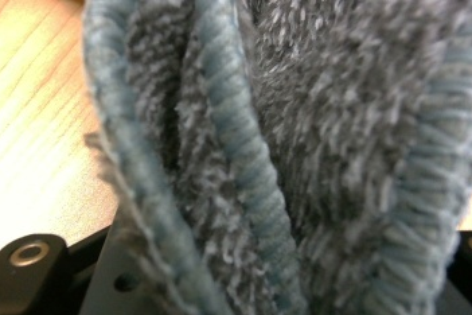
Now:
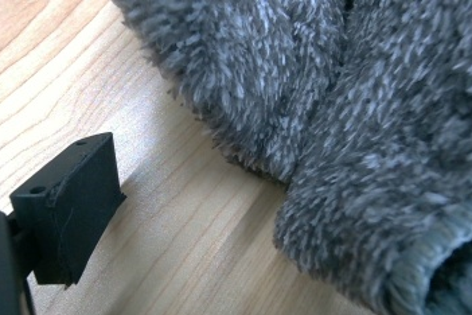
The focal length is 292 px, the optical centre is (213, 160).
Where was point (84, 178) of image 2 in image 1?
on the gripper
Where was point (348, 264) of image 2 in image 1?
on the gripper
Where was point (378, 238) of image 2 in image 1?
on the gripper
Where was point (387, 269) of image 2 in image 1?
on the gripper
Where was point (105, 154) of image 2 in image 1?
on the gripper
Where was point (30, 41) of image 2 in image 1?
out of view
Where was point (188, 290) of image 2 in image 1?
out of view
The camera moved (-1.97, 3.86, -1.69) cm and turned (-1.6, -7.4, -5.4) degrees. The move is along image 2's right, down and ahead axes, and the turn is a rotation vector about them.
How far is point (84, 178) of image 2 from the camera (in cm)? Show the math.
Match in image 1: it moves with the camera, so can't triangulate
Depth by eye ≈ 6.7 cm
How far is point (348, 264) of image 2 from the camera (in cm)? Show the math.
Match in image 1: it moves with the camera, so can't triangulate
Depth by eye ≈ 5.0 cm
